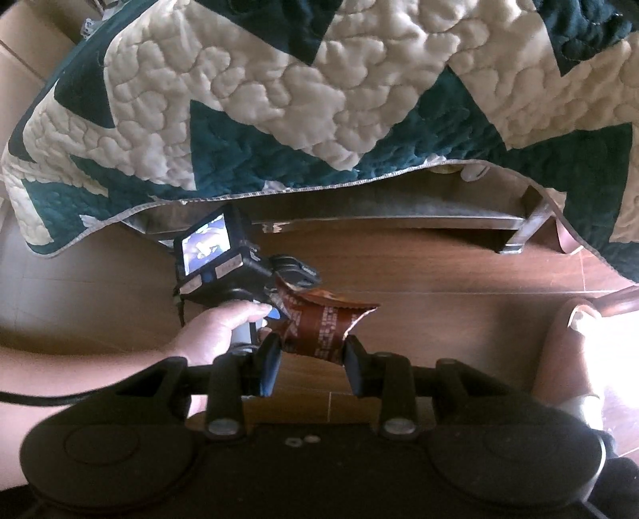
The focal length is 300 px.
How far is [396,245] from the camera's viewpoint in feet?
1.38

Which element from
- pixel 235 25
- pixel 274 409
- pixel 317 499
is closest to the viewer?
pixel 317 499

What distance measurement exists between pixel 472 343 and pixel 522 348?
8.2cm

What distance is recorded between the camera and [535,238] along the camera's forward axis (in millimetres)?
359

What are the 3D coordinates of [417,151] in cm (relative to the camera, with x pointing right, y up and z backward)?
(7.4, 8.8, -19.7)

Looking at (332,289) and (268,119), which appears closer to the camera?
(268,119)

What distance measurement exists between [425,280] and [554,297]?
0.692 feet

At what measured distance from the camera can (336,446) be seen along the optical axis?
0.05m

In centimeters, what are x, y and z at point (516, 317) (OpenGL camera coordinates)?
(28.3, -6.5, -34.6)

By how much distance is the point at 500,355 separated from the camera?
1.121 ft

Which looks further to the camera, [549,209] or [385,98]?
[549,209]

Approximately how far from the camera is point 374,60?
0.12 meters

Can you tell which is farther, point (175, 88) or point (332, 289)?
point (332, 289)

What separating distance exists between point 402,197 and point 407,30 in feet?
0.75

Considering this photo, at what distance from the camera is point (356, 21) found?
9.8cm

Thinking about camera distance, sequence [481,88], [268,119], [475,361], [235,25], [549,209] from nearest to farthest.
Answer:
[235,25], [481,88], [268,119], [549,209], [475,361]

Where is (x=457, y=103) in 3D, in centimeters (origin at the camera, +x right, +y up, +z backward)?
(8.3, 9.8, -13.9)

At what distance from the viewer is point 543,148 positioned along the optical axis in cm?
16.5

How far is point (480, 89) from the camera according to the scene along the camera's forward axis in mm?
124

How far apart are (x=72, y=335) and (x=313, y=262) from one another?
0.71 meters

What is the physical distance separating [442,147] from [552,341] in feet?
1.10

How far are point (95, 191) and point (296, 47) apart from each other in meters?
0.29

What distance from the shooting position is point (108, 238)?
0.63 m
